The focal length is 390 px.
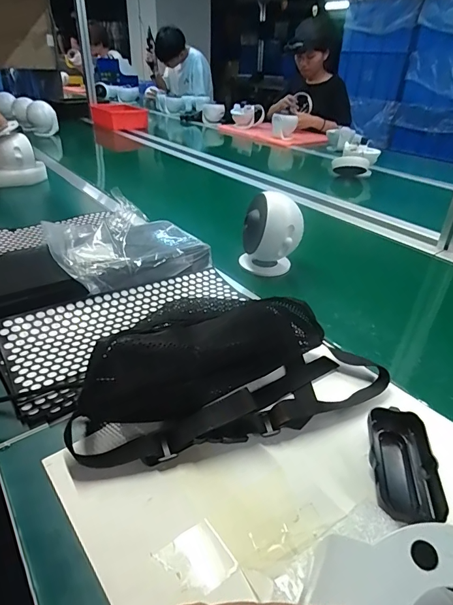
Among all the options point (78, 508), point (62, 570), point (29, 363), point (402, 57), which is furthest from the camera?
point (402, 57)

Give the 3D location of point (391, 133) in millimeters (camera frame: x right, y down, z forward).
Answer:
(1067, -1088, 2497)

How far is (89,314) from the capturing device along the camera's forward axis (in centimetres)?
51.8

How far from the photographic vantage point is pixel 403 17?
2260 mm

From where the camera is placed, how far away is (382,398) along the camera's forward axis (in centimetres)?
42.0

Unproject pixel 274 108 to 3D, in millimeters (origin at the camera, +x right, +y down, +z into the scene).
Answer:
(246, -995, 1984)

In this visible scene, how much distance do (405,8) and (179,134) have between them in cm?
148.2

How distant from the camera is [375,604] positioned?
0.16 m

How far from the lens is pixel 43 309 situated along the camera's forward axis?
503 mm

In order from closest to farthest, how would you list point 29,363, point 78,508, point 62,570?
1. point 62,570
2. point 78,508
3. point 29,363

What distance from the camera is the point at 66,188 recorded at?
1.08m

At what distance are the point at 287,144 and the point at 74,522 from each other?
1696 mm

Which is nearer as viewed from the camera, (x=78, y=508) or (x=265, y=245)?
(x=78, y=508)

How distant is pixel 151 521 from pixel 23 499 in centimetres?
11.2

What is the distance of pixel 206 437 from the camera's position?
0.35 m

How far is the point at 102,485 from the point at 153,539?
0.07 m

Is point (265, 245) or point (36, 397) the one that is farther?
point (265, 245)

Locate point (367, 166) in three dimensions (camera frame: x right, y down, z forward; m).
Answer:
(0.451, -0.434, 1.235)

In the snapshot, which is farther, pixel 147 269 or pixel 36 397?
pixel 147 269

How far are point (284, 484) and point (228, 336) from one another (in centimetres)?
15.5

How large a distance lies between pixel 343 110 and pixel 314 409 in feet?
6.72

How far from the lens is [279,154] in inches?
68.60

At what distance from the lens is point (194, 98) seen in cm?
243.9
